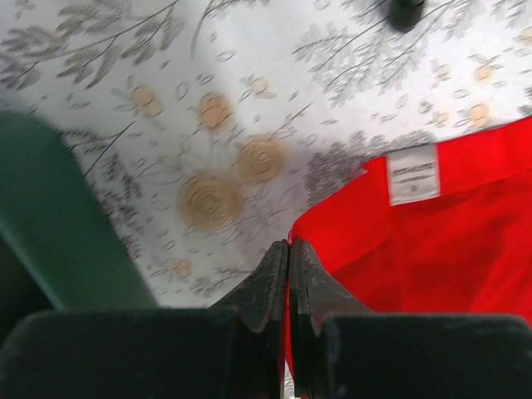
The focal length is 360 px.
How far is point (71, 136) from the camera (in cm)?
19.8
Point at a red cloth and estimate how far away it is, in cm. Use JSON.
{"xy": [524, 245], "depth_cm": 26.2}
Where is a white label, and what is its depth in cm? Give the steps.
Location: (413, 172)
Edge pixels: (410, 147), (415, 200)
Apparent size = sqrt((415 - 410)^2 + (200 - 147)^2) = 53 px
True size ≈ 3.6 cm
Depth = focal length * true size / apparent size = 360 * 3.6 / 53 = 24.5 cm
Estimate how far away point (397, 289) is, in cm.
26.4
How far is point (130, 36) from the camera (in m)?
0.18
